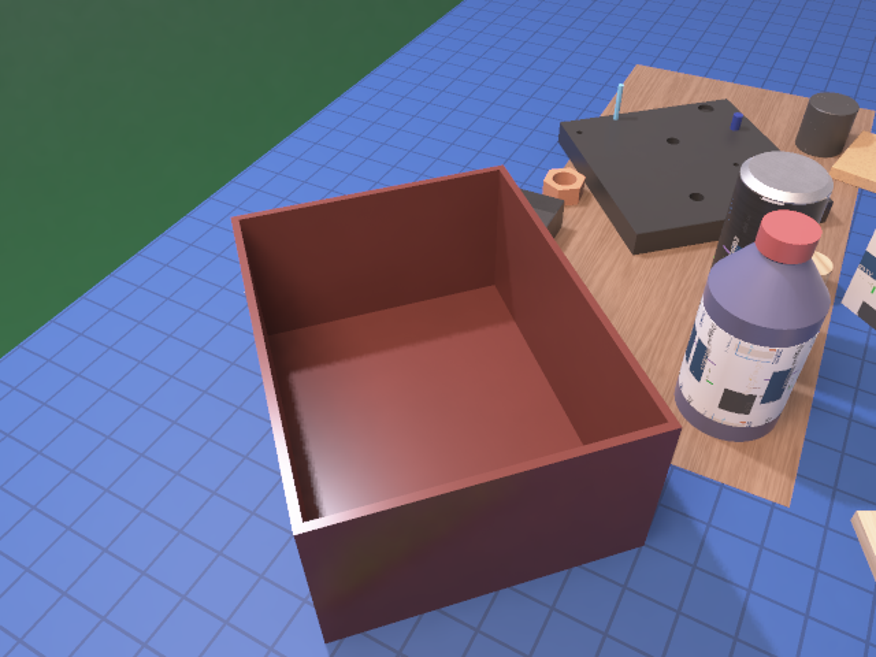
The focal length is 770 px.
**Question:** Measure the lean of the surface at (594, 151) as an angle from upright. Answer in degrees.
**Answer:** 90 deg

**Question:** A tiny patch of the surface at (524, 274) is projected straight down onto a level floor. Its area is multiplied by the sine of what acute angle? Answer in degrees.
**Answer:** 0 deg

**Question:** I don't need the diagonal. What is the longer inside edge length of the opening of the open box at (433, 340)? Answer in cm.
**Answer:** 23 centimetres

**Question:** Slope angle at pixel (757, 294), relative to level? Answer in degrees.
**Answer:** 55 deg

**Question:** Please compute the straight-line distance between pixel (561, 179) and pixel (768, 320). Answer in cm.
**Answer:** 30 centimetres

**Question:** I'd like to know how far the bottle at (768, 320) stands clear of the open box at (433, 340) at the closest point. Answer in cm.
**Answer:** 7 centimetres

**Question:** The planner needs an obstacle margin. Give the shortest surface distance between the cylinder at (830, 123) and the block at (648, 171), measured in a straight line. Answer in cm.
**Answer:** 4 centimetres

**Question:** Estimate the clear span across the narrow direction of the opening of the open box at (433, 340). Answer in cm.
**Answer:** 17 centimetres

